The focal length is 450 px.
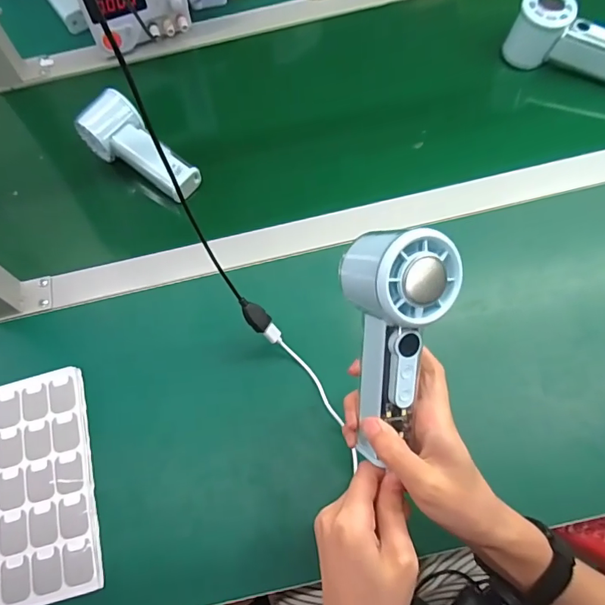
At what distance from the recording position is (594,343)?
43.8 centimetres

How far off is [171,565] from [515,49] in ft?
2.221

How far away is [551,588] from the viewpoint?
0.305 metres

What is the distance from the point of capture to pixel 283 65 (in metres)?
0.809

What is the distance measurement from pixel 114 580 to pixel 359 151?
0.809 metres

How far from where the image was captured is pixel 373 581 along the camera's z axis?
258 millimetres

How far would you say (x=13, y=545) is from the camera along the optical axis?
353mm

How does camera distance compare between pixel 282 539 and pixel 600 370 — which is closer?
pixel 282 539

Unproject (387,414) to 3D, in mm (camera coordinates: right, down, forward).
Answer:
(55, 75, 299)

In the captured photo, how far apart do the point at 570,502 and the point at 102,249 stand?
837 millimetres

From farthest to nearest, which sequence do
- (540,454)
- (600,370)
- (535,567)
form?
1. (600,370)
2. (540,454)
3. (535,567)

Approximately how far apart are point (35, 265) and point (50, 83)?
695mm

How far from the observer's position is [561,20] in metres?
0.551

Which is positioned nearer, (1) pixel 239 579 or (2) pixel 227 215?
(1) pixel 239 579

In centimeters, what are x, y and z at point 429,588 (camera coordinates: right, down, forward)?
(13.9, 31.5, 48.7)

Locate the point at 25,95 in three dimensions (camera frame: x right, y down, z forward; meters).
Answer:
(-0.385, -0.285, 0.624)

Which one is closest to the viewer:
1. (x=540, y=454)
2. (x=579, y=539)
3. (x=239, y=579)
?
(x=239, y=579)

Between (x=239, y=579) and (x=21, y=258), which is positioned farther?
(x=21, y=258)

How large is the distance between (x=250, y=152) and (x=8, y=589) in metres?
0.766

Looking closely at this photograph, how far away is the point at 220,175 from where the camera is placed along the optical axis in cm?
88.1

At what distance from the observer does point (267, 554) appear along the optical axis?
35.6cm

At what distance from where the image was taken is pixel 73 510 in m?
0.365

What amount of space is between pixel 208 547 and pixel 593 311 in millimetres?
414
